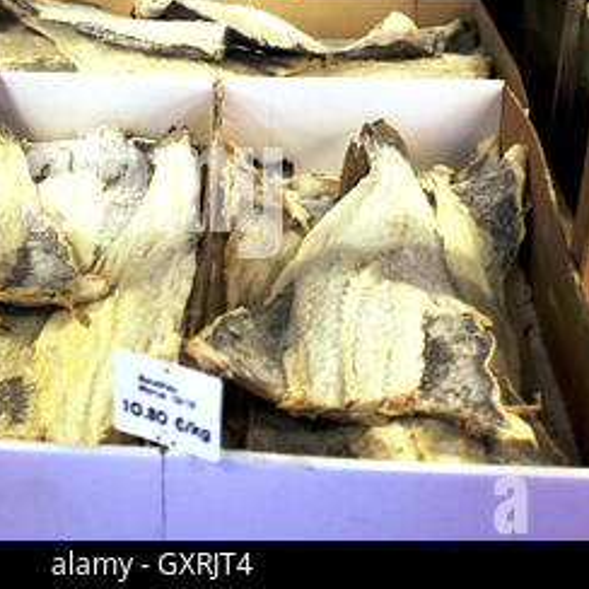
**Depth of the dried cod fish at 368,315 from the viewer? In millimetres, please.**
1423 mm

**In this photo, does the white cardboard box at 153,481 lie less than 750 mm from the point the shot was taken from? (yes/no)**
no

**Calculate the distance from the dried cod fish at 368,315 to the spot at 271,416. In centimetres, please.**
12.4 cm

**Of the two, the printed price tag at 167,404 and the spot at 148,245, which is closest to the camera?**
the printed price tag at 167,404

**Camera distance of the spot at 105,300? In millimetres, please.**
1496 mm

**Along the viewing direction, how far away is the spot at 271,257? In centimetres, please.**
161.3 cm

